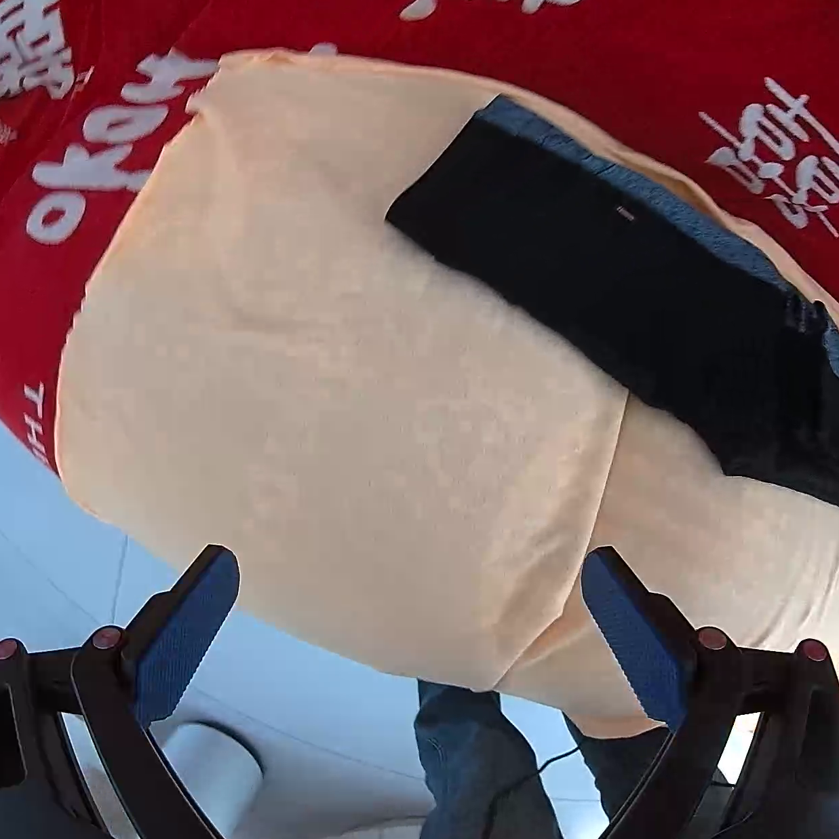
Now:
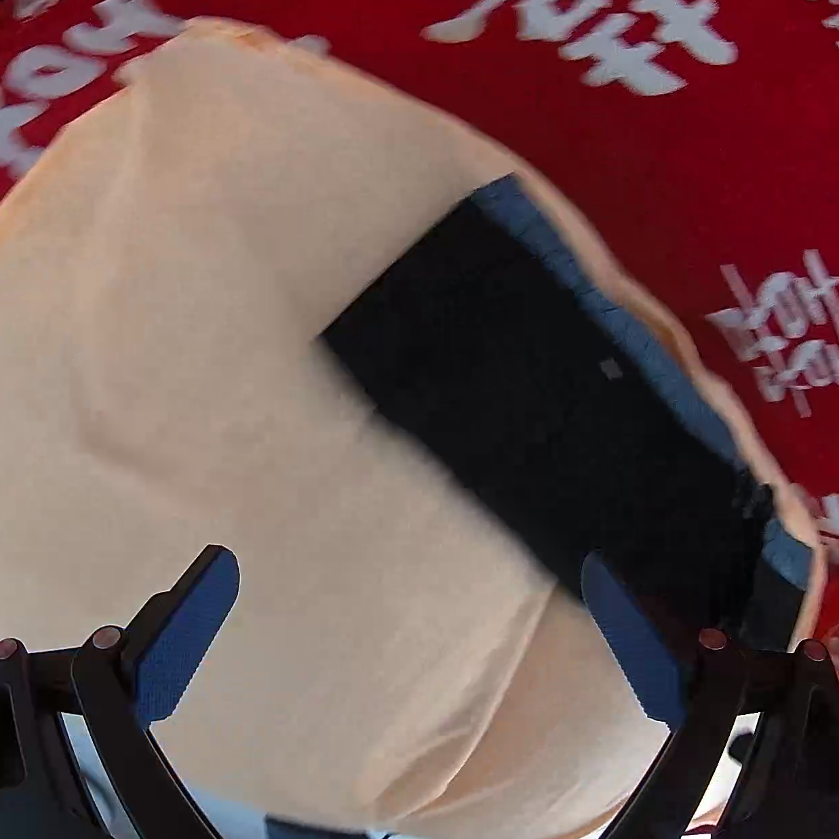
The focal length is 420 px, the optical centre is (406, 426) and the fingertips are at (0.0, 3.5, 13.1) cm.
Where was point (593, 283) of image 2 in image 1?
[587, 151]
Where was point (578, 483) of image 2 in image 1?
[621, 299]
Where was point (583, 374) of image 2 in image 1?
[607, 220]
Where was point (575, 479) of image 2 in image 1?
[617, 296]
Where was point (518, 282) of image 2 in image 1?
[530, 165]
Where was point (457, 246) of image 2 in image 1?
[472, 149]
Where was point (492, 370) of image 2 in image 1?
[521, 223]
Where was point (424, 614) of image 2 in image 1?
[512, 414]
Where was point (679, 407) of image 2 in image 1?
[704, 238]
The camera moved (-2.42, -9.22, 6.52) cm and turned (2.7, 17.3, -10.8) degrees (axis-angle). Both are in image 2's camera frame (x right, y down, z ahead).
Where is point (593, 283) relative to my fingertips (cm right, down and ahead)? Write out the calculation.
Match in image 1: (587, 151)
Lens distortion: too large to triangulate
Depth by eye ~ 25.4 cm
Right of the camera ~ 12.7 cm
Down from the camera ~ -9.7 cm
Offset = (right, down, depth) - fingertips = (12.7, -9.7, 25.4) - (0.0, 3.5, 13.1) = (12.7, -13.2, 12.3) cm
Is that point where the fingertips would close? no
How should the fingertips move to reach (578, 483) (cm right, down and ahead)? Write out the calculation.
Match in image 1: (621, 299)
Lens distortion: too large to triangulate
Depth by eye ~ 23.5 cm
Right of the camera ~ 10.4 cm
Down from the camera ~ 3.4 cm
Offset = (right, down, depth) - fingertips = (10.4, 3.4, 23.5) - (0.0, 3.5, 13.1) = (10.4, -0.1, 10.4) cm
Is that point where the fingertips would close? no
